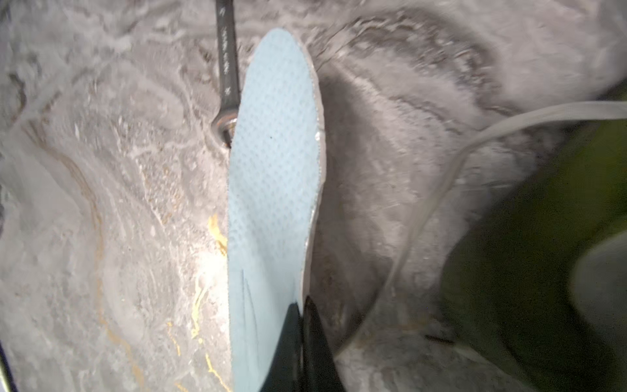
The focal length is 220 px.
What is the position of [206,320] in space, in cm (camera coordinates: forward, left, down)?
(14.5, 6.4, 7.9)

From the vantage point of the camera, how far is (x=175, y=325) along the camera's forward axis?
0.479 feet

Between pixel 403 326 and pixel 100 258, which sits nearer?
pixel 403 326

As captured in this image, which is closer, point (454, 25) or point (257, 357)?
point (257, 357)

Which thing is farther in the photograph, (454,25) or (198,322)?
(454,25)

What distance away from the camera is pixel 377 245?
144 mm

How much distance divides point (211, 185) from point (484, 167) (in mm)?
190

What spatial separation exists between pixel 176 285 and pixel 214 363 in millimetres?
53

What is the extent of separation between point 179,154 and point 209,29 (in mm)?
103

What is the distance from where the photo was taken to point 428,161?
0.150m

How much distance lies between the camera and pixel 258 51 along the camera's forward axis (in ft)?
0.470

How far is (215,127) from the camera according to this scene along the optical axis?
16.8 centimetres

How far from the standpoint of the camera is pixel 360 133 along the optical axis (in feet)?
0.519

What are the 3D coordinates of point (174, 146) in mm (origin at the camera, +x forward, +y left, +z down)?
(169, 99, -32)

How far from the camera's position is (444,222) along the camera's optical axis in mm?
143

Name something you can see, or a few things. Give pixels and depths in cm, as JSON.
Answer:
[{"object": "light blue insole", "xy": [274, 170], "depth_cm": 12.5}]

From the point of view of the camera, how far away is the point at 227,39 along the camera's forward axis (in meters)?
0.177

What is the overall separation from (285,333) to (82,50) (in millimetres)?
275
